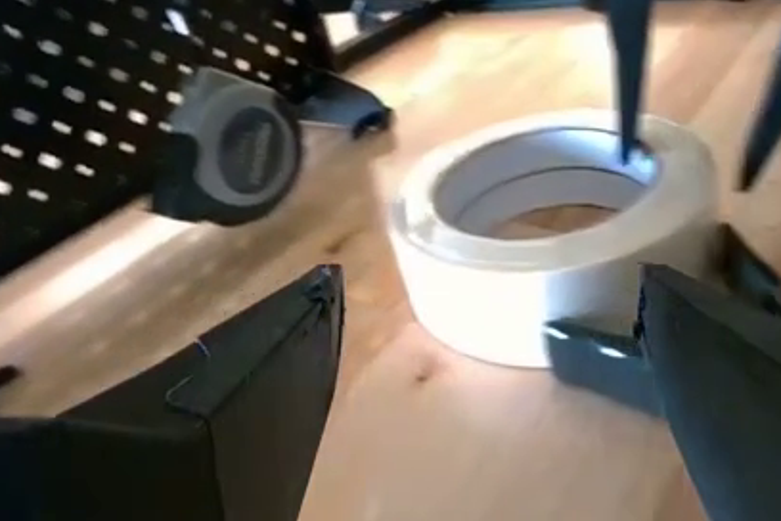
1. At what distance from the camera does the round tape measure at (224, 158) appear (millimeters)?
That's 265 millimeters.
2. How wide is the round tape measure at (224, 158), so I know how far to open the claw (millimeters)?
Looks like 58 millimeters.
